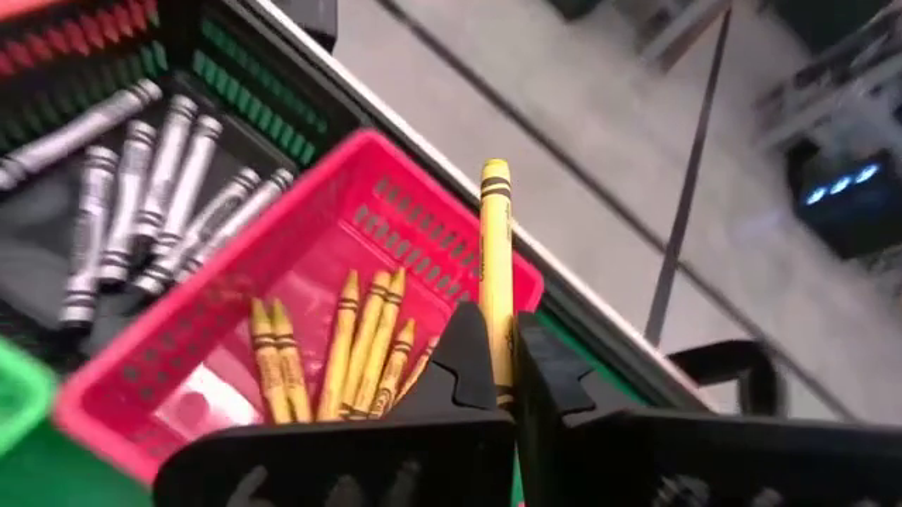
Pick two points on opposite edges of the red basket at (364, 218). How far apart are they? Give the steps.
Real size ≈ 15.5 cm
Edge pixels: (124, 470), (445, 192)
Size in the image = √((445 - 124)² + (470 - 192)²) = 425 px
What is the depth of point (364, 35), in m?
1.439
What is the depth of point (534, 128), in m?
1.627
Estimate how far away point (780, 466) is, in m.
0.037
